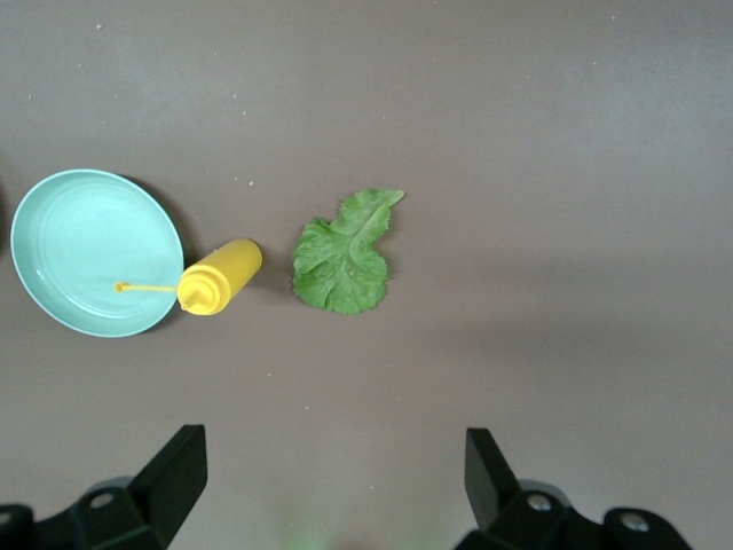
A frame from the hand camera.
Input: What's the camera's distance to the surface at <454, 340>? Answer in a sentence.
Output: The z-distance from the camera to the surface at <454, 340> is 56.0 cm.
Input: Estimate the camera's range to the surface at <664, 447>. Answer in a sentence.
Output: The scene depth at the surface at <664, 447> is 59.9 cm.
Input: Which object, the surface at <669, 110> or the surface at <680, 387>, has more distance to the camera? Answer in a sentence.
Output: Seen from the camera, of the surface at <669, 110> and the surface at <680, 387> the further one is the surface at <680, 387>.
